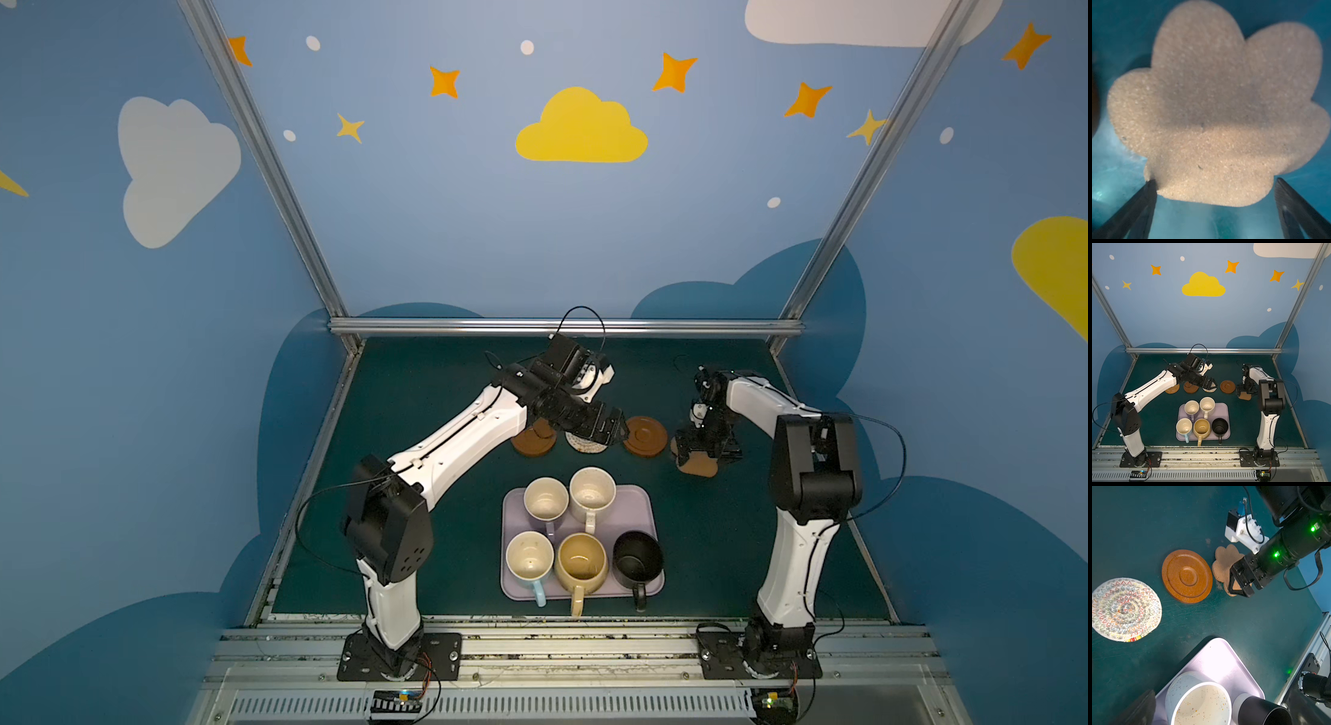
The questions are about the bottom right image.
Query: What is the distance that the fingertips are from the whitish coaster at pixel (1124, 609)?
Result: 0.222 metres
